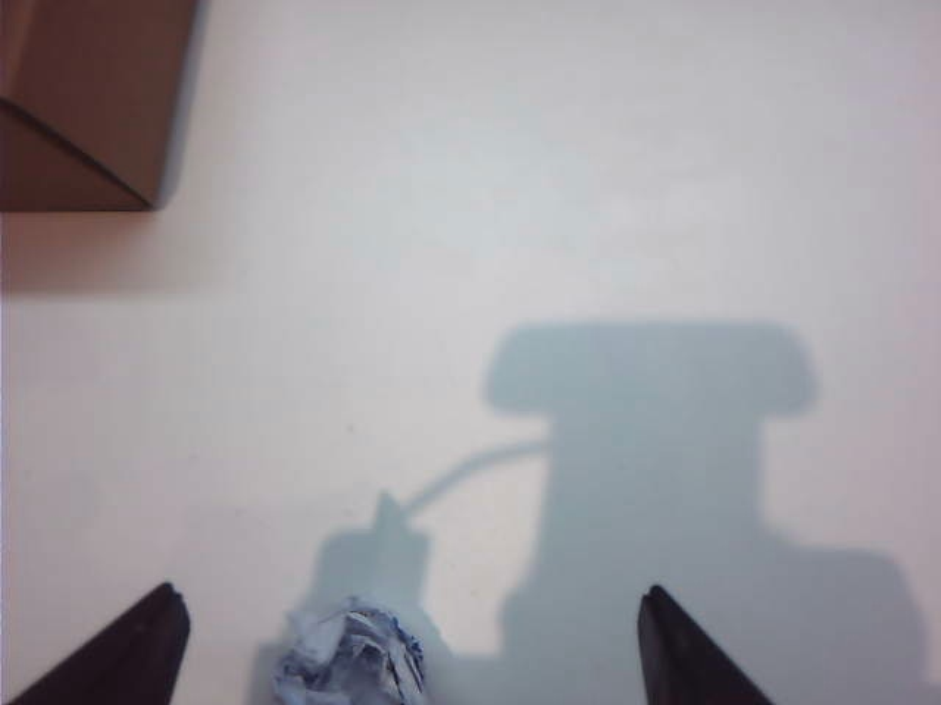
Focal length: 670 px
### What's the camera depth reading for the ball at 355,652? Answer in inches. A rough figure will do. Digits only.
6

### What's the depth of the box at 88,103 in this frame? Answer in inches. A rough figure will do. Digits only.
7

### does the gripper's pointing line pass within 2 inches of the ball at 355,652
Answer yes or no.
no

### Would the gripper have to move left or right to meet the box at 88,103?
left

